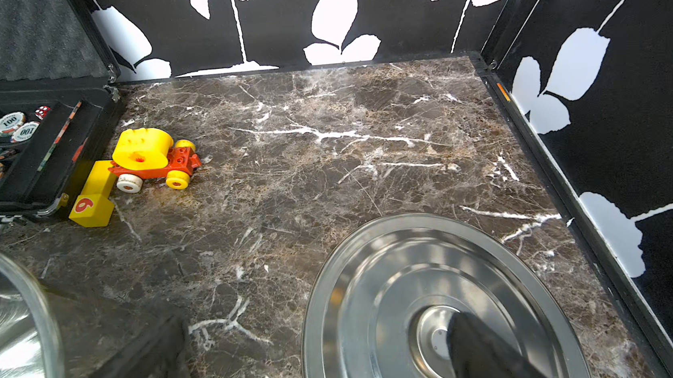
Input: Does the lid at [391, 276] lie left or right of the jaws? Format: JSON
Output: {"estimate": "right"}
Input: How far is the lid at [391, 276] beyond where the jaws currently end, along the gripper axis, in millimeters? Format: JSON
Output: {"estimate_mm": 149}
